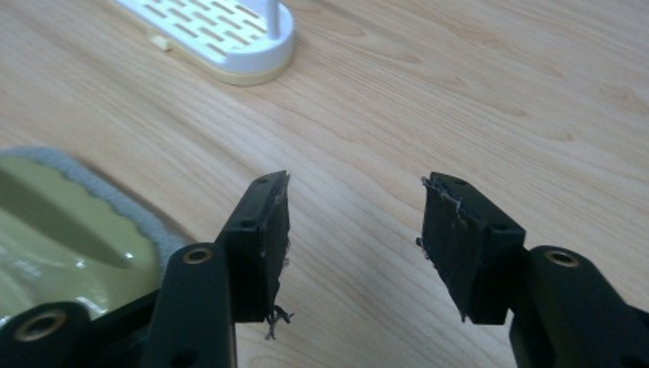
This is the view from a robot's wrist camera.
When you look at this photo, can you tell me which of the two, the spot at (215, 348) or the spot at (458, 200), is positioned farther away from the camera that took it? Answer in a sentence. The spot at (458, 200) sits farther back.
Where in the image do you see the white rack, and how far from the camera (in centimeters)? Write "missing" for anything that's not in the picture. (222, 36), 23.0 cm
